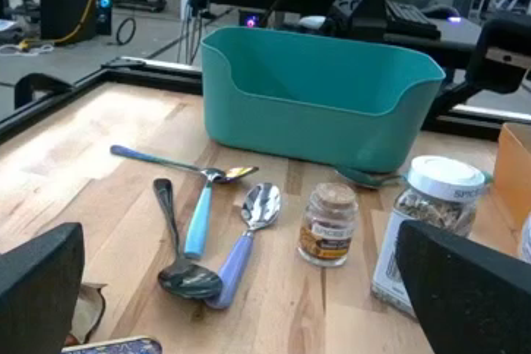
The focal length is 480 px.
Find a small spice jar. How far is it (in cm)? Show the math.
Position in the image: (329, 221)
Edge pixels: (318, 263), (339, 183)
Span in the image = √((339 − 318)² + (263 − 183)²) = 83 px
Physical span ≈ 6.5 cm
Distance from the camera = focal length × physical span ÷ span in the image = 480 × 6.5 ÷ 83 = 37.6 cm
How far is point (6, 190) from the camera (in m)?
0.442
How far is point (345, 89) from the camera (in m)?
0.653
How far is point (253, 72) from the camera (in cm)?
67.8
